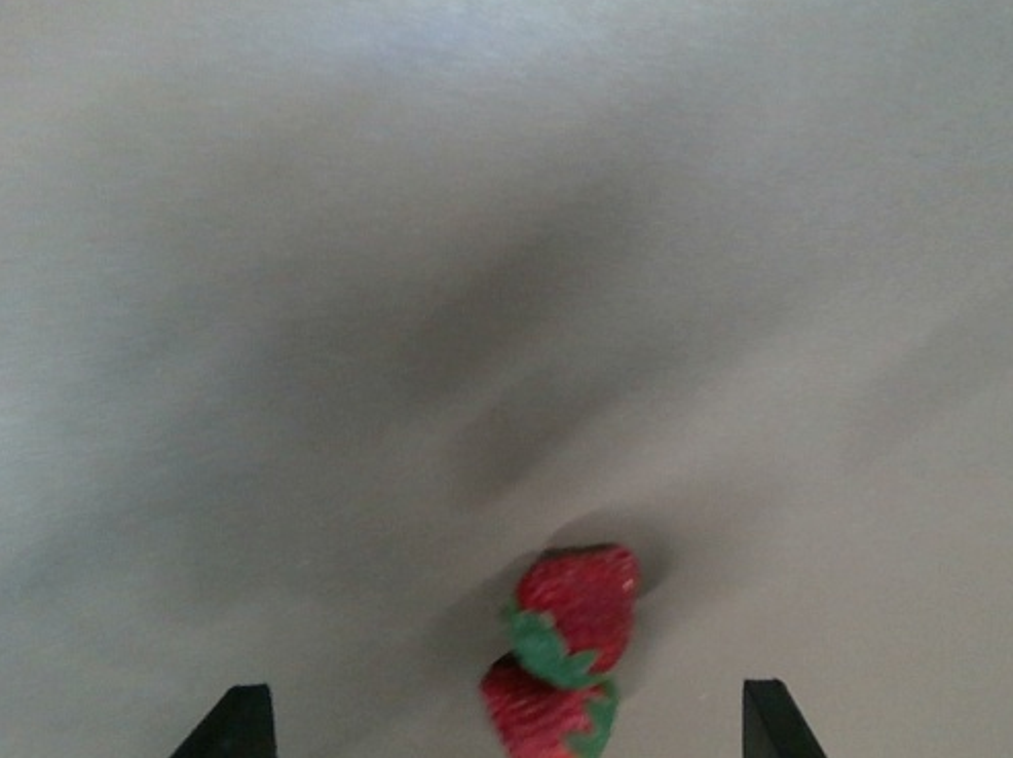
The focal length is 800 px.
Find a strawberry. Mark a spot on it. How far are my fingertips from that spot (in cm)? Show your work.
Where the fingertips would meet: at (509, 693), depth ≈ 16.4 cm
Strawberry: at (553, 730), depth ≈ 20.6 cm
Forward = object depth - fingertip depth = 20.6 - 16.4 = 4.2 cm
Right of the fingertips ≈ 0.9 cm
Down from the fingertips ≈ 2.5 cm
Total distance = √(forward² + right² + down²) = √(4.2² + 0.9² + 2.5²) = 5.0 cm
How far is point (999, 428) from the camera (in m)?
0.215
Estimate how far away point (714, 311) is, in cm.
19.2
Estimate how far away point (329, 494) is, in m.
0.197
